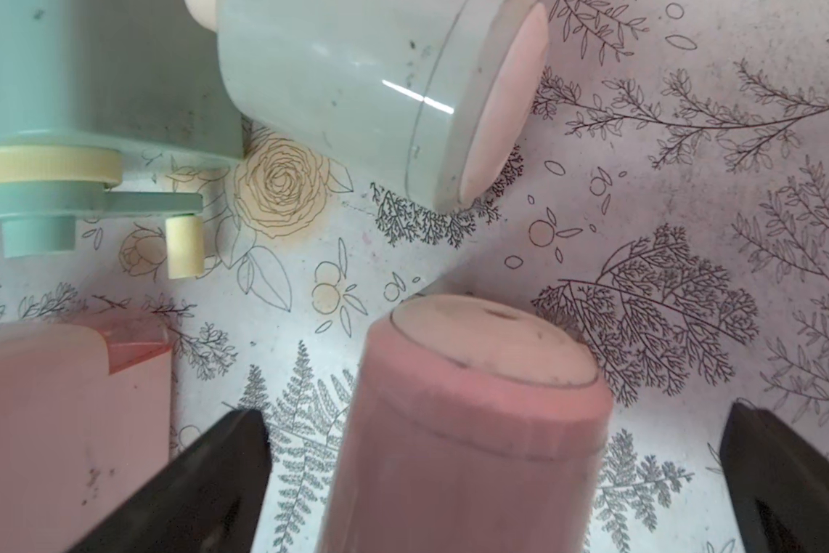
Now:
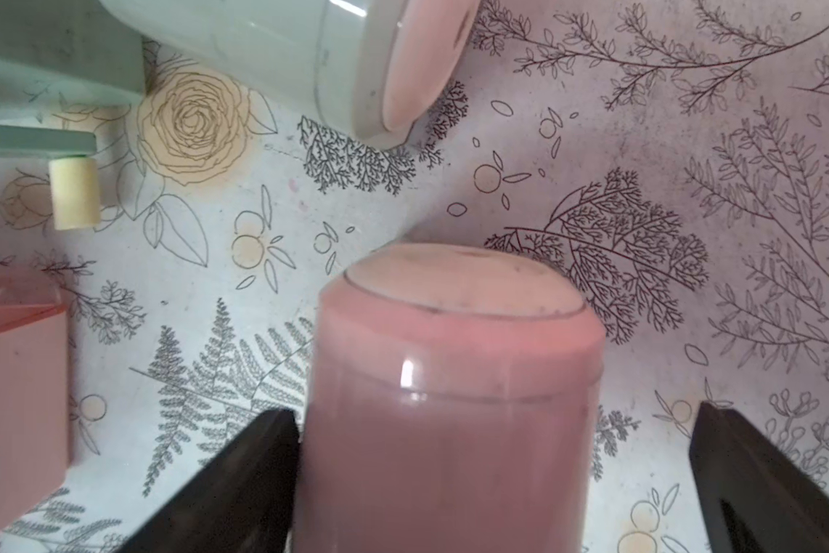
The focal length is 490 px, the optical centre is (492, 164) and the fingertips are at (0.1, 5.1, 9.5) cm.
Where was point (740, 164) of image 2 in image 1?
[788, 221]
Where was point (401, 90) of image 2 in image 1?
[475, 173]
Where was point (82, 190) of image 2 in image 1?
[191, 245]
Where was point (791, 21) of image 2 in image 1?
out of view
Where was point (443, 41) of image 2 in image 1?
[510, 129]
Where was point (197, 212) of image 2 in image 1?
[282, 262]
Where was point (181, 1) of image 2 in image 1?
[300, 105]
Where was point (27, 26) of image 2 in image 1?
[162, 111]
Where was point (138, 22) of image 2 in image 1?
[261, 117]
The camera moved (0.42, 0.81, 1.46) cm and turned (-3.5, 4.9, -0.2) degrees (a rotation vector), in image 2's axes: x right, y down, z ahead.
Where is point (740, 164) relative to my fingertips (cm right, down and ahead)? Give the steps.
Match in image 1: (788, 221)
Lens distortion: small, but non-square pixels can throw off triangulation
Depth ≈ 16.6 cm
Right of the camera = (x − centre x) × depth / focal length = (740 − 492) × 16.6 / 490 = 8.4 cm
Down from the camera = (y − centre y) × depth / focal length = (164 − 164) × 16.6 / 490 = 0.0 cm
From the fingertips = (right, down, depth) − fingertips = (8.4, 0.0, 16.6) − (0.1, 5.1, 9.5) = (8.3, -5.1, 7.1) cm
Between the fingers? no
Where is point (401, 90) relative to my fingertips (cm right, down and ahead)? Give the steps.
Match in image 1: (475, 173)
Lens distortion: small, but non-square pixels can throw off triangulation
Depth ≈ 8.9 cm
Right of the camera = (x − centre x) × depth / focal length = (401 − 492) × 8.9 / 490 = -1.7 cm
Down from the camera = (y − centre y) × depth / focal length = (90 − 164) × 8.9 / 490 = -1.3 cm
From the fingertips = (right, down, depth) − fingertips = (-1.7, -1.3, 8.9) − (0.1, 5.1, 9.5) = (-1.8, -6.4, -0.6) cm
Between the fingers? no
